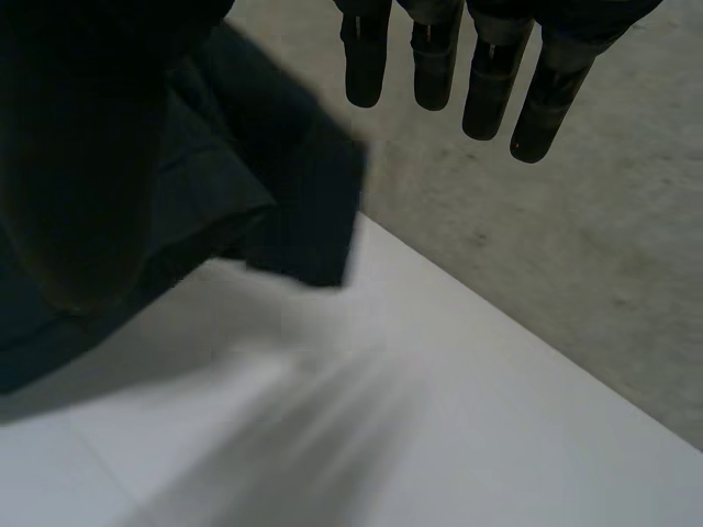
How far does the camera sit from pixel (600, 289)?
0.587 metres
Is the distance from the camera to pixel (333, 85) greater than the distance to pixel (681, 110)? (yes/no)
yes
What is the distance between the camera and pixel (424, 484)?
0.353 metres
What is the depth value of pixel (662, 80)?
0.507 metres
For this image, determine the depth of pixel (443, 336).
0.524 metres
